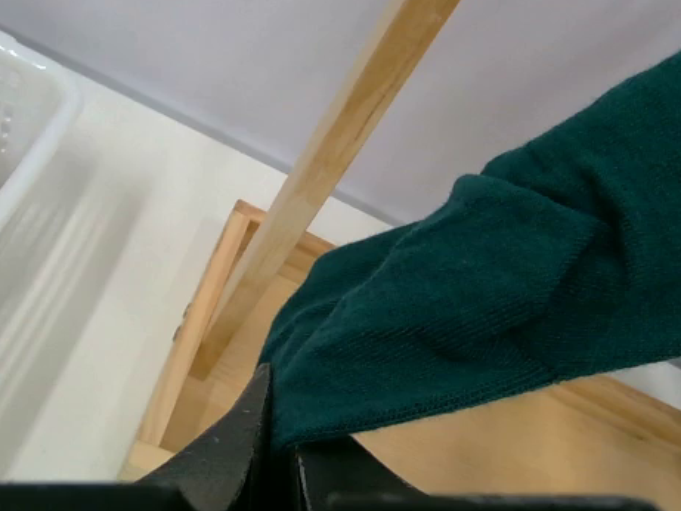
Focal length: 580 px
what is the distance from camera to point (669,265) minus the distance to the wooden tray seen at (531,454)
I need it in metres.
-0.418 meters.
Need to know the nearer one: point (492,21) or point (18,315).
Point (18,315).
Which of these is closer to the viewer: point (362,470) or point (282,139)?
Point (362,470).
